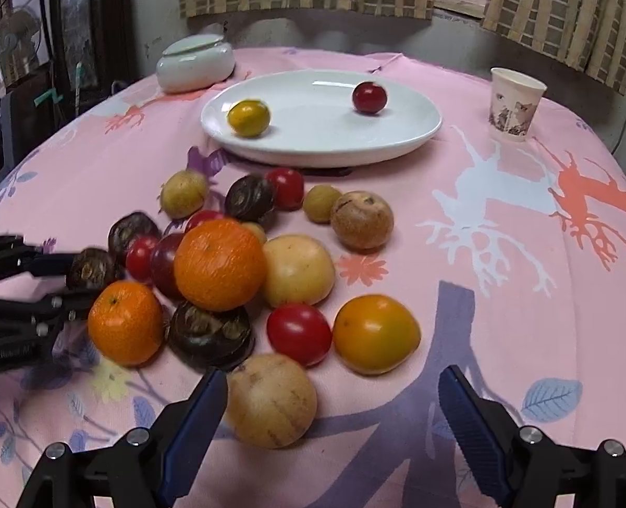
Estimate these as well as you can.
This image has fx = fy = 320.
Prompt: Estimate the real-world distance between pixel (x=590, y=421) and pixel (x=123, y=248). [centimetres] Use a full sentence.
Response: The direct distance between pixel (x=590, y=421) and pixel (x=123, y=248) works out to 31.8 centimetres.

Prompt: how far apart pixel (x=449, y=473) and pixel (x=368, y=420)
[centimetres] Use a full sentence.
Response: The distance of pixel (x=449, y=473) from pixel (x=368, y=420) is about 4.8 centimetres.

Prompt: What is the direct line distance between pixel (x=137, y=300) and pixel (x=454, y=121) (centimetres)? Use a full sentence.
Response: The segment joining pixel (x=137, y=300) and pixel (x=454, y=121) has a length of 38.5 centimetres.

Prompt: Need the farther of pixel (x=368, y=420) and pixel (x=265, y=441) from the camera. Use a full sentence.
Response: Comparing pixel (x=265, y=441) and pixel (x=368, y=420), the more distant object is pixel (x=368, y=420).

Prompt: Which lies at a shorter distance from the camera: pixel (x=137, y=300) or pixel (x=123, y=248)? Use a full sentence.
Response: From the camera's viewpoint, the closer of pixel (x=137, y=300) and pixel (x=123, y=248) is pixel (x=137, y=300).

